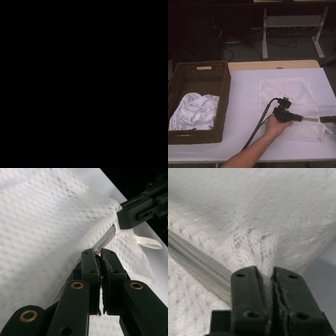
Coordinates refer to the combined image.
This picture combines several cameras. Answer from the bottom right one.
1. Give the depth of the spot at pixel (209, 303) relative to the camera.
13.8 centimetres
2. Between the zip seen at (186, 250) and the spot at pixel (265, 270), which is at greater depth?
the zip seen at (186, 250)
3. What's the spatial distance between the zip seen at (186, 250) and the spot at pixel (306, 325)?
10.1 centimetres
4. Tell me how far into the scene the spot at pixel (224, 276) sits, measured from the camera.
13.5 centimetres
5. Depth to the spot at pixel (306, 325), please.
7.2 centimetres
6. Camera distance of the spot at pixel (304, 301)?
8.2 centimetres
